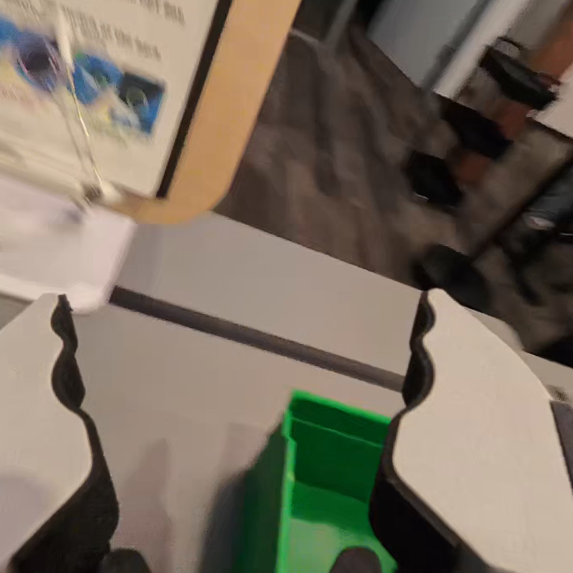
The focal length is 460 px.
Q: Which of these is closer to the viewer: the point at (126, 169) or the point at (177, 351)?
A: the point at (126, 169)
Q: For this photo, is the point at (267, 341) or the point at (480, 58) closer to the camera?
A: the point at (267, 341)
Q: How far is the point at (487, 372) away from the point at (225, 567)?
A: 0.279 m
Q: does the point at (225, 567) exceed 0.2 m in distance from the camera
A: yes
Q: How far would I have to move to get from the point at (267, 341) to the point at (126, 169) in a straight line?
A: 0.226 m
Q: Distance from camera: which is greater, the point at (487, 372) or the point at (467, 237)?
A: the point at (467, 237)
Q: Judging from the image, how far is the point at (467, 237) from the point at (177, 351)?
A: 2.405 m
